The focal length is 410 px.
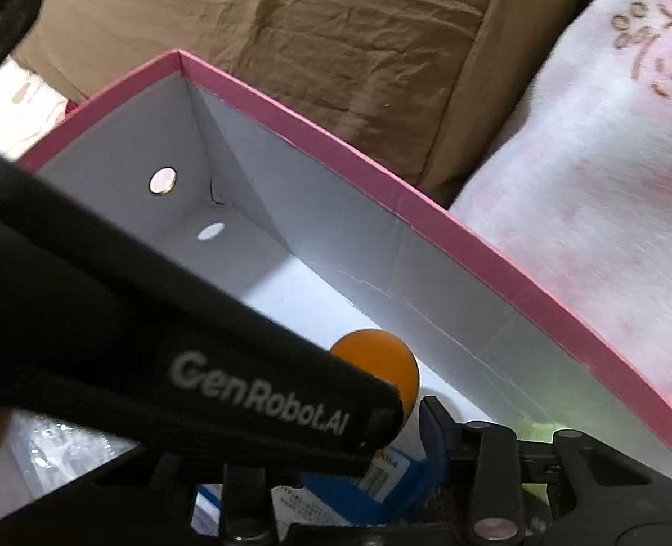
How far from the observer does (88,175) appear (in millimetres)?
170

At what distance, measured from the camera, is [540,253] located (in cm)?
13.9

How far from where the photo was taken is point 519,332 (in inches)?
4.92

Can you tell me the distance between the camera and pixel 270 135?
157 mm

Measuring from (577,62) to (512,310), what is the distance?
9.6cm

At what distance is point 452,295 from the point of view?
0.14 m

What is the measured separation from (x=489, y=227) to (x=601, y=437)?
0.09 m

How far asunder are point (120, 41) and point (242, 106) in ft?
0.54

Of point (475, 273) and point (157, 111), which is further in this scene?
point (157, 111)

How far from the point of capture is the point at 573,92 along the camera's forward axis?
123 mm

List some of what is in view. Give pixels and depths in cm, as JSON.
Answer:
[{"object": "orange ball", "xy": [380, 360], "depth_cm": 13.7}]

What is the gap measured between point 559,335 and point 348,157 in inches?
3.36

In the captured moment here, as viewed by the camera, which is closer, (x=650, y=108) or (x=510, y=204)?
(x=650, y=108)

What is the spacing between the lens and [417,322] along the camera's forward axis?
0.576ft

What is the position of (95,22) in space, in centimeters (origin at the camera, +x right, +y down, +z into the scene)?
(-19.0, -20.0, 24.6)

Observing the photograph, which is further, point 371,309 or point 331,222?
point 371,309

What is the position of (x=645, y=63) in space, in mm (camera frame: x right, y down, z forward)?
(91, -68, 91)

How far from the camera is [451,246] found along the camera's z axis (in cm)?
12.4
